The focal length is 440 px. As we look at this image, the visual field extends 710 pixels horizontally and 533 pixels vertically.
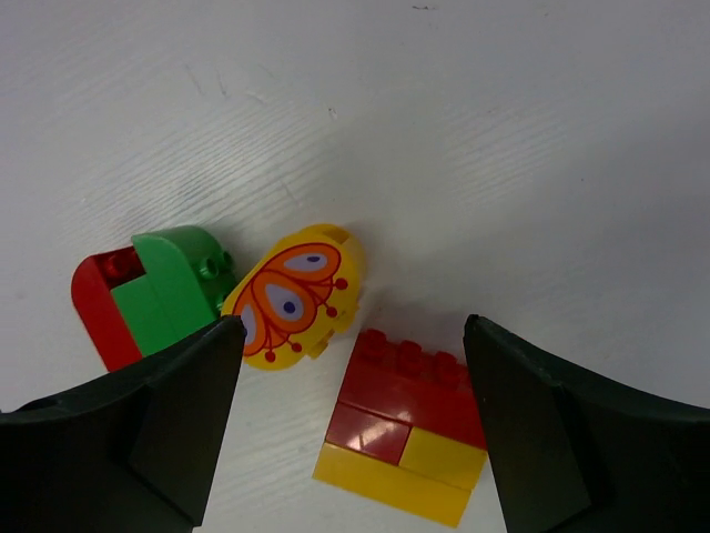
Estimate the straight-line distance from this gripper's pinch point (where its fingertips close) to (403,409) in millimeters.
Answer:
46

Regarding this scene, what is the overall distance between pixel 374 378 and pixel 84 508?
0.114 metres

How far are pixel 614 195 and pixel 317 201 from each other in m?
0.121

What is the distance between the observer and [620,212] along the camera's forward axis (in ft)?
0.572

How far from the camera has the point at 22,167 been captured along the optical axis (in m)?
0.205

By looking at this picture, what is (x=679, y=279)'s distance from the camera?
0.176m

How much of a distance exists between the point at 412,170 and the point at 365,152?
0.068 feet

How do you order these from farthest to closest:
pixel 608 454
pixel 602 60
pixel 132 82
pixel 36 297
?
pixel 36 297, pixel 132 82, pixel 602 60, pixel 608 454

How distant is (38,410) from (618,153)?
198mm

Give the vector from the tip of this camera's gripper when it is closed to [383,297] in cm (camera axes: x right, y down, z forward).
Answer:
(1.4, -0.7, 4.5)

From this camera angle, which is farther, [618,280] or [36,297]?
[36,297]

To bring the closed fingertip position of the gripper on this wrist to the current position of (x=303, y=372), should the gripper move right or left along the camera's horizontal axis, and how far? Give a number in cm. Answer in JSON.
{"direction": "left", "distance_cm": 2.3}

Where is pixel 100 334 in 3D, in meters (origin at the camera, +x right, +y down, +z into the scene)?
(-0.105, 0.029, 0.181)

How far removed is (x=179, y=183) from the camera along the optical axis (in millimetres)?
196

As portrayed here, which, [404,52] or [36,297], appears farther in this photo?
[36,297]

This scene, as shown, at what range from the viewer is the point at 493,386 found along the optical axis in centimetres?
11.8

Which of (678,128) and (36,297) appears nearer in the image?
(678,128)

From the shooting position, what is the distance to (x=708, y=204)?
0.557 feet

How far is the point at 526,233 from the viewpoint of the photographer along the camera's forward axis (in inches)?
7.12

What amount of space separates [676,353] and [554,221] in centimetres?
7.7

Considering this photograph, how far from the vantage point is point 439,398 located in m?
0.167

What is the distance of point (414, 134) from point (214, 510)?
212 millimetres

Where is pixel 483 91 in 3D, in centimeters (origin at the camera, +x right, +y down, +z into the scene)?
(5.2, -6.9, 17.3)

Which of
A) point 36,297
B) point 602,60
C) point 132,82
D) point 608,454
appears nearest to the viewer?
point 608,454

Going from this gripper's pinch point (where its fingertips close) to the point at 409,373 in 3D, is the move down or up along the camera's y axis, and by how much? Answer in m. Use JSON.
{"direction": "down", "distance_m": 0.022}

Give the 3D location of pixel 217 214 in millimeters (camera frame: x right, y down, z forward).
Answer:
(-60, -22, 197)

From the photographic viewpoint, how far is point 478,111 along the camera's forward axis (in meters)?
0.175
